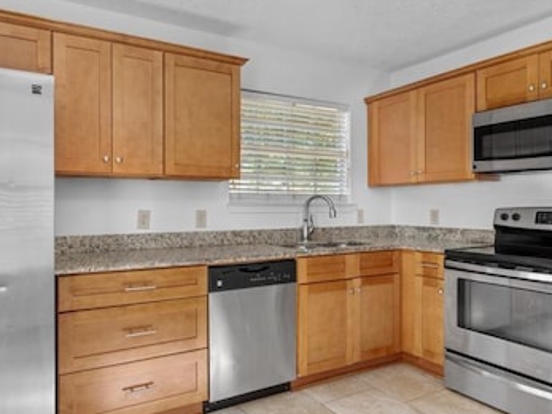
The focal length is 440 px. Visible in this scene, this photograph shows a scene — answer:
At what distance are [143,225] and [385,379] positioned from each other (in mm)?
2002

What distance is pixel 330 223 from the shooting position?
3911 mm

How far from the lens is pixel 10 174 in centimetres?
176

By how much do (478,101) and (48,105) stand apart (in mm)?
2837

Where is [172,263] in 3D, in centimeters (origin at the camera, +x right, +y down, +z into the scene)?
(-58, 31, 237)

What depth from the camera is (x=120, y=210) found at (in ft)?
9.27

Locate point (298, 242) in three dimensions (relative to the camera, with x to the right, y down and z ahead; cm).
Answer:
(16, 29, 362)

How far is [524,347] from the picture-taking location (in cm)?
265

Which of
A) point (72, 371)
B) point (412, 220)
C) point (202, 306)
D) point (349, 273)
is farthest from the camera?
point (412, 220)

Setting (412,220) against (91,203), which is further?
(412,220)

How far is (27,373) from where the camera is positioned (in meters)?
1.82

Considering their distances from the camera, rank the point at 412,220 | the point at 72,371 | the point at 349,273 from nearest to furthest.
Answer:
the point at 72,371 < the point at 349,273 < the point at 412,220

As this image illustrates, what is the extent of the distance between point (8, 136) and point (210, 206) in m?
1.64

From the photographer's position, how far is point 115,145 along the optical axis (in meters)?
2.48

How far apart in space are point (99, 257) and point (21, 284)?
2.40 ft

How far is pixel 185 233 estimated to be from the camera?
3.11 meters

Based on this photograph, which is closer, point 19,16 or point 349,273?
point 19,16

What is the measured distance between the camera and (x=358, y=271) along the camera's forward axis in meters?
3.20

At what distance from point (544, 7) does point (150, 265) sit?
118 inches

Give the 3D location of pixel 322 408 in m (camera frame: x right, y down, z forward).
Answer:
(0.26, 1.22, 2.71)

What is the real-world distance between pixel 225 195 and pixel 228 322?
1.06 metres

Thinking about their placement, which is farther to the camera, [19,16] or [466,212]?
[466,212]

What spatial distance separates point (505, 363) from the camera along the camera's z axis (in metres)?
2.73
